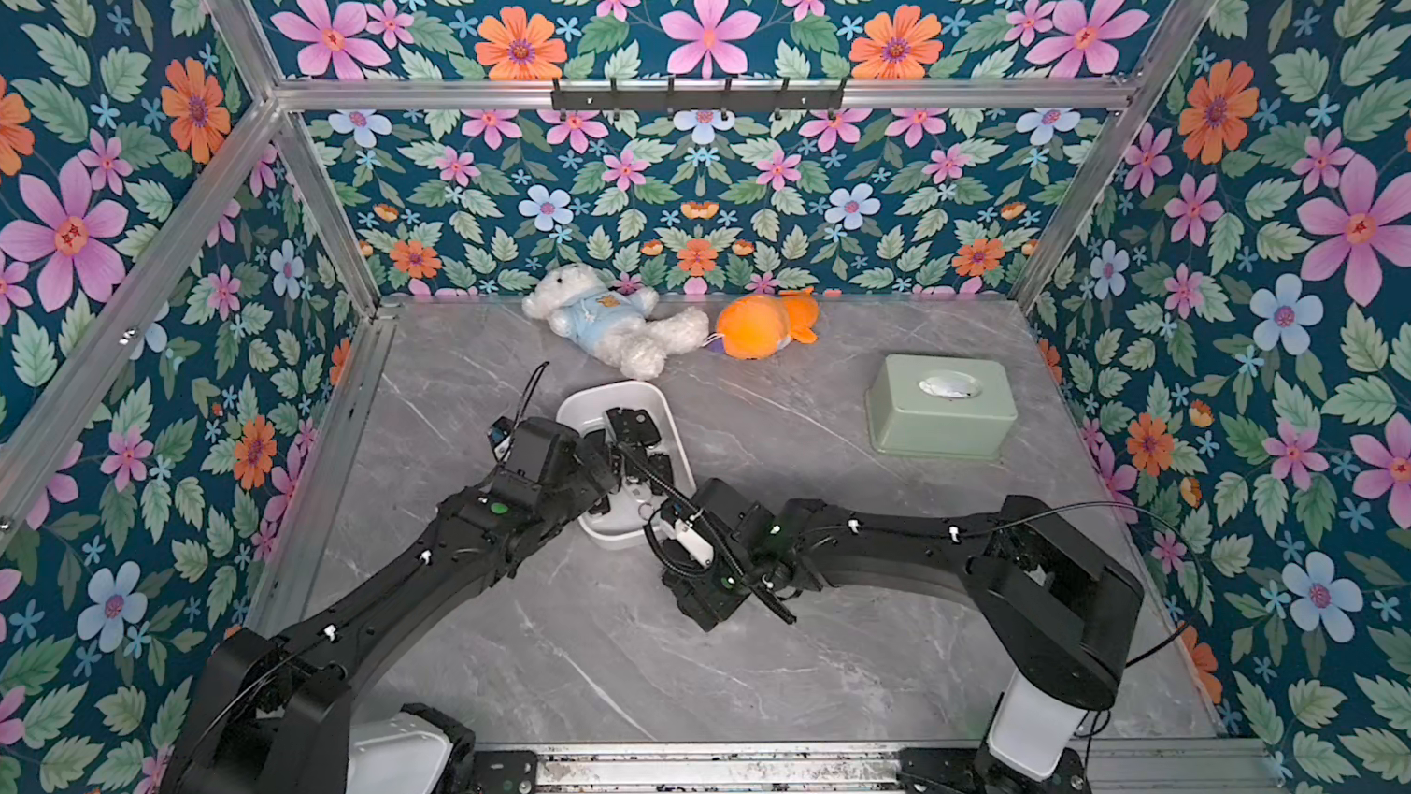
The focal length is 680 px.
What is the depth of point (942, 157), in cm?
105.1
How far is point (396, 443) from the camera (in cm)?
103.6
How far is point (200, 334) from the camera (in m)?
0.85
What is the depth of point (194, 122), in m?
0.83
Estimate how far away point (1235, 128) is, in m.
0.81
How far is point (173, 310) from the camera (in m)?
0.79
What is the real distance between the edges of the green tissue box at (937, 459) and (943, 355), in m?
0.15
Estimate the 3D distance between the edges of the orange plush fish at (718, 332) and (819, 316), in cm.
18.3
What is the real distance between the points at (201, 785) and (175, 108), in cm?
72.2
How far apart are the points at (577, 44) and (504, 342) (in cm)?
49.3
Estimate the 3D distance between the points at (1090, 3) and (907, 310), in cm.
52.2
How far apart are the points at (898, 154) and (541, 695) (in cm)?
90.7
